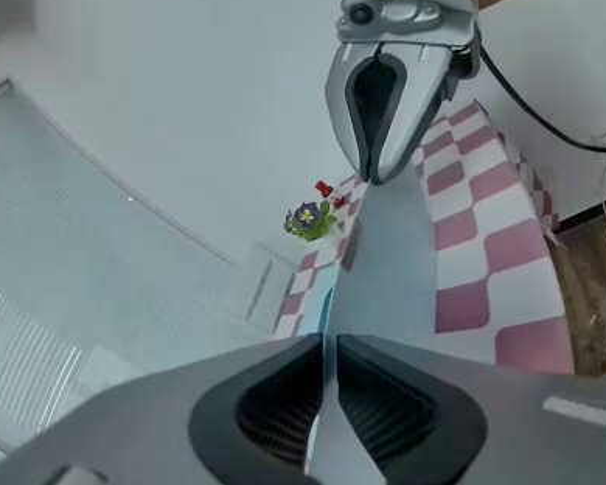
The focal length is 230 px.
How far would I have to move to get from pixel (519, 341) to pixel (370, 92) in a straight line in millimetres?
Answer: about 289 millimeters
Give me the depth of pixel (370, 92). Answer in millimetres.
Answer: about 165 millimeters
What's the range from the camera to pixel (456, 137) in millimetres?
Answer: about 434 millimeters
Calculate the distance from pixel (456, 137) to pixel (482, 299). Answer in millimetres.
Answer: about 389 millimeters
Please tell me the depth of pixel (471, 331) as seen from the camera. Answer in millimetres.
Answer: about 231 millimeters
